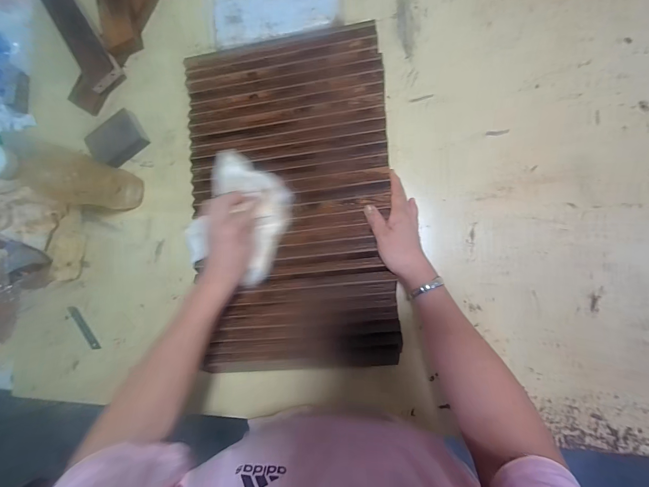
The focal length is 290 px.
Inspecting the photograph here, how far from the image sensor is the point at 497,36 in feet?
1.54

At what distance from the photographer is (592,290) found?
0.43 metres

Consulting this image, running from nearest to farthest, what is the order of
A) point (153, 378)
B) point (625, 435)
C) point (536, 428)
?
point (536, 428)
point (153, 378)
point (625, 435)

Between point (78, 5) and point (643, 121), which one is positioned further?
point (78, 5)

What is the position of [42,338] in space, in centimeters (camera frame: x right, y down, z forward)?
(-54.7, 18.4, 57.1)

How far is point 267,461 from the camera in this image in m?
0.26

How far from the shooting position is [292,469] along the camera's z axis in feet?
0.84

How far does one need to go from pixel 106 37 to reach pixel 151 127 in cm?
17.0

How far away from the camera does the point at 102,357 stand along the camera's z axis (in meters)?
0.55

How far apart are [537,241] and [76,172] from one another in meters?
0.69

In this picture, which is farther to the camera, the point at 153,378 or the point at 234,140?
the point at 234,140

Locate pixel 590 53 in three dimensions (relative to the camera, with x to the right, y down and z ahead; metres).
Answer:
(0.404, -0.288, 0.447)

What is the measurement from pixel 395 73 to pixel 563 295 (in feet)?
1.41

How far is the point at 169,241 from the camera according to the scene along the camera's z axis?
0.55m

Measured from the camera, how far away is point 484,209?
1.491 ft

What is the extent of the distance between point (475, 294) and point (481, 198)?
0.15m

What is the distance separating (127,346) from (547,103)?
81.4 centimetres

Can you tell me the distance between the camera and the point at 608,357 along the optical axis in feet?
1.40

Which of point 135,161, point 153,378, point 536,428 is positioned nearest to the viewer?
point 536,428

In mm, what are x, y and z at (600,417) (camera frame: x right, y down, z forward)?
(395, 249, 423)

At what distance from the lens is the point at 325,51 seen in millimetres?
451

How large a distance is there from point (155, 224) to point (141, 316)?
0.17m
